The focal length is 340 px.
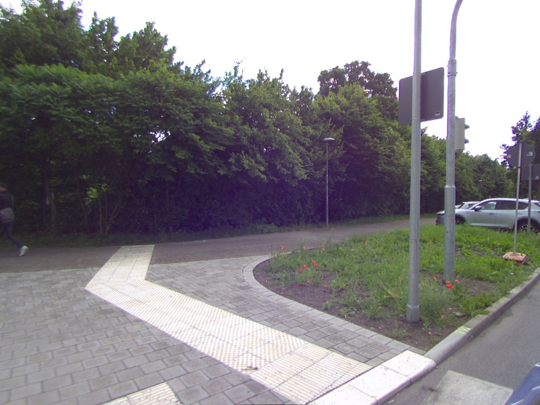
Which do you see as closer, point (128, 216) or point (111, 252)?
point (111, 252)

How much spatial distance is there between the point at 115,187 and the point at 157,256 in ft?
15.4

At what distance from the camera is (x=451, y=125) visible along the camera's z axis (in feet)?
19.6

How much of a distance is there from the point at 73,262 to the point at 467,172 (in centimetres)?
3714

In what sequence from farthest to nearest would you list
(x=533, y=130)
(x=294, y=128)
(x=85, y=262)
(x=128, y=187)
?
1. (x=533, y=130)
2. (x=294, y=128)
3. (x=128, y=187)
4. (x=85, y=262)

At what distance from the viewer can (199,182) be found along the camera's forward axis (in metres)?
12.6

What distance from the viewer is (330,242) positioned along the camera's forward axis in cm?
956

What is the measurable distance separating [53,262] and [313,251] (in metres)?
5.79

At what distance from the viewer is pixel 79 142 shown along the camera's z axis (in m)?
10.9

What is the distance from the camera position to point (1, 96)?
8589 millimetres

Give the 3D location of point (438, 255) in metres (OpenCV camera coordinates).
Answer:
(4.06, 1.23, 7.97)

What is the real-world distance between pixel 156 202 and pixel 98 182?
2.45 meters

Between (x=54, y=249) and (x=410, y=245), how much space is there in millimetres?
9939

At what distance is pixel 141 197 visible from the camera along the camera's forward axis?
480 inches

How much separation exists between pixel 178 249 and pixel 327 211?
483 inches

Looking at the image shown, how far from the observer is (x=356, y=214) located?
2272 cm

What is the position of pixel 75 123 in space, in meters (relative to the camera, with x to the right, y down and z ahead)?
(-5.19, -2.05, 9.03)

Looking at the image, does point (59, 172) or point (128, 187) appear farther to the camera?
point (59, 172)

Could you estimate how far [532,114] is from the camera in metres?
29.6

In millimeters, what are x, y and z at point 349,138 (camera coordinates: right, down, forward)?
(4269, -3290, 17791)

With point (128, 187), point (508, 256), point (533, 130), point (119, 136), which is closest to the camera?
point (508, 256)

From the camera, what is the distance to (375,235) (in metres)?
11.1
